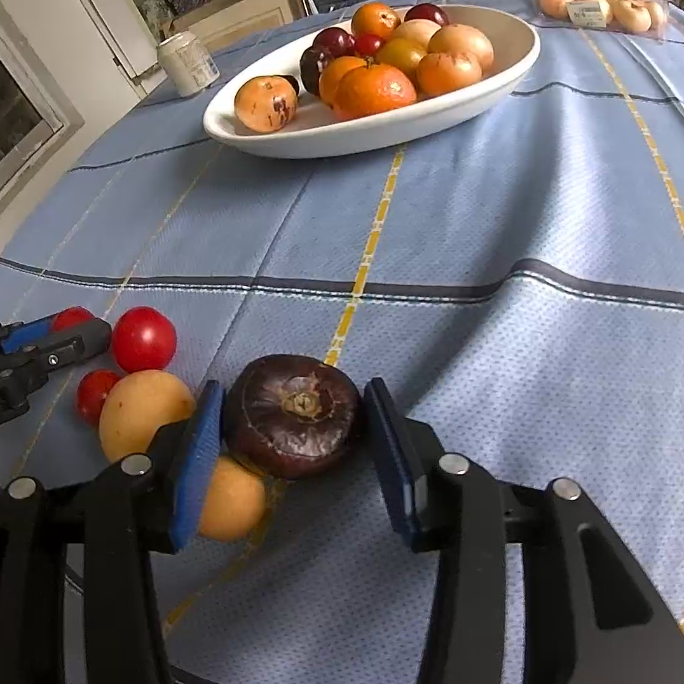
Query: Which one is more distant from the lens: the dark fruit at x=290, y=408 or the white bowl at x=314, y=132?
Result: the white bowl
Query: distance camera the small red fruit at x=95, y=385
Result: 15.6 centimetres
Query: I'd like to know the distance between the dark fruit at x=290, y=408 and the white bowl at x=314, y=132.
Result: 13.0 centimetres
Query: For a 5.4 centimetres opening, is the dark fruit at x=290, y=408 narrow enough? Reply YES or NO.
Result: YES
